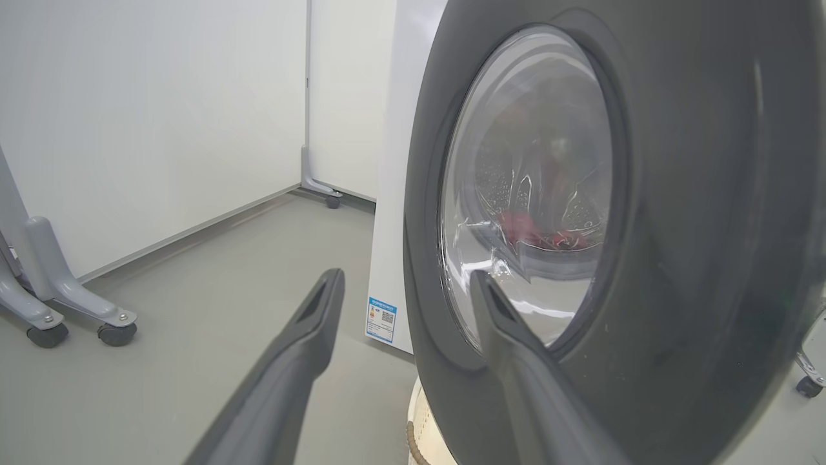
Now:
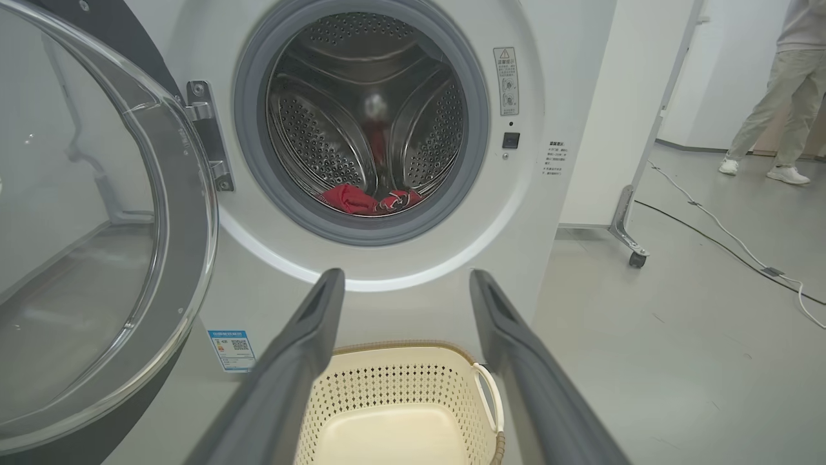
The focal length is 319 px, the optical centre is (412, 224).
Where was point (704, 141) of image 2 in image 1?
out of view
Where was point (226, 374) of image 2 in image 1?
[364, 336]
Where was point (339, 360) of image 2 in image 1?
hidden
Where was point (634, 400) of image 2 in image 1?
out of view
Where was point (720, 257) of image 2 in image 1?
out of view
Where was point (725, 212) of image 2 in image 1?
out of view
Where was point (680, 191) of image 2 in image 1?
out of view
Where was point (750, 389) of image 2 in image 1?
out of view
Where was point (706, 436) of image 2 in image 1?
out of view
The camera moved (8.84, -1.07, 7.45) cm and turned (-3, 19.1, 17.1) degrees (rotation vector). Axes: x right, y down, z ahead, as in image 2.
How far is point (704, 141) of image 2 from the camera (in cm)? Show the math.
Same point in image 1: out of view, so can't triangulate
Depth ≈ 272.7 cm
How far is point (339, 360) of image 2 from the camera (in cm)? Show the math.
Same point in image 1: hidden, so can't triangulate
Depth ≈ 48.9 cm
